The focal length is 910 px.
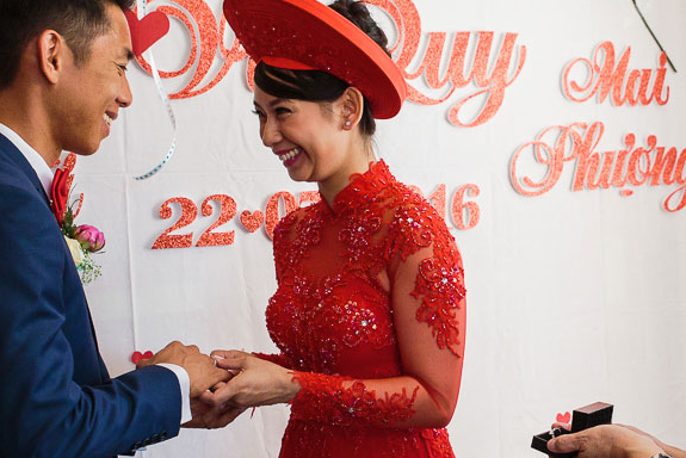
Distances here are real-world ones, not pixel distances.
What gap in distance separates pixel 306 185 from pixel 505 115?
0.68m

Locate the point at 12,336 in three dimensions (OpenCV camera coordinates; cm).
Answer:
(-48, 16, 137)

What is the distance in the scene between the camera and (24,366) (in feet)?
4.53

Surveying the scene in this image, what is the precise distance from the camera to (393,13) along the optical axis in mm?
2666

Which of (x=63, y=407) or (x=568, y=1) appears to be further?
(x=568, y=1)

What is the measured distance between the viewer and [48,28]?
5.32 ft

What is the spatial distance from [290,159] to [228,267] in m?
0.68

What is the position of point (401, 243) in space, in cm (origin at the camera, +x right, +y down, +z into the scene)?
(12, 3, 180)

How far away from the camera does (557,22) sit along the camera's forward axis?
9.39ft

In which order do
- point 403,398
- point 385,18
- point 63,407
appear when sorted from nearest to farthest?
point 63,407 → point 403,398 → point 385,18

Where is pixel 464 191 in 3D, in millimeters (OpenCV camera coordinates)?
(370, -115, 2746)

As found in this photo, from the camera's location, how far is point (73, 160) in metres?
2.38

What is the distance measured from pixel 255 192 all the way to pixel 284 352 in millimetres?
663

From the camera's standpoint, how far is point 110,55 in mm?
1695

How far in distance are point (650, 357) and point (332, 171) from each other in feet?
5.28

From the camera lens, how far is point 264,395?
70.4 inches

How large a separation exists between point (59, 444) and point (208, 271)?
44.0 inches

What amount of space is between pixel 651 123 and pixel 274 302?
64.5 inches

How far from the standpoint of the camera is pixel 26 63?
1.62 metres

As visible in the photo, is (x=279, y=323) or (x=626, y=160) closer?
(x=279, y=323)

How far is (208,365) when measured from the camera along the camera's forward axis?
1.76 metres

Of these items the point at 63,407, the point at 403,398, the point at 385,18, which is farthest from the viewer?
the point at 385,18

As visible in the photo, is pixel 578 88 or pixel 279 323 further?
pixel 578 88
